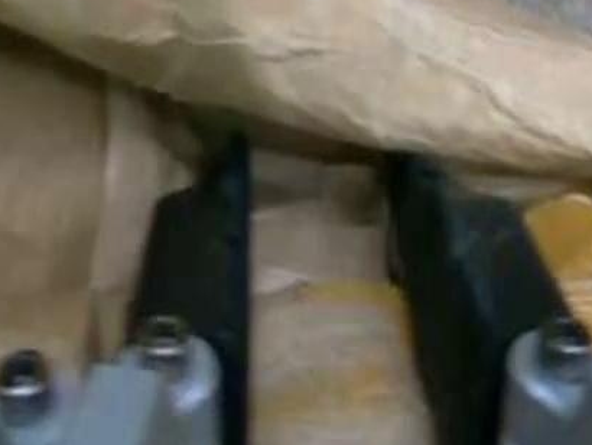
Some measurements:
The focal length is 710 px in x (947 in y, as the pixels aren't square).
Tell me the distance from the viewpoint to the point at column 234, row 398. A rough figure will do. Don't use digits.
Nine centimetres
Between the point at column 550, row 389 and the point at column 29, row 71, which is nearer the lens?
The point at column 550, row 389
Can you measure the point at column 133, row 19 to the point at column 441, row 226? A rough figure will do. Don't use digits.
Five centimetres
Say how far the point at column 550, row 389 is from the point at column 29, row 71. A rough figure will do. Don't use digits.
Eight centimetres
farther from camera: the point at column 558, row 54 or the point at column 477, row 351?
The point at column 558, row 54
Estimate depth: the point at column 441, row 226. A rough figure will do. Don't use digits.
Eleven centimetres
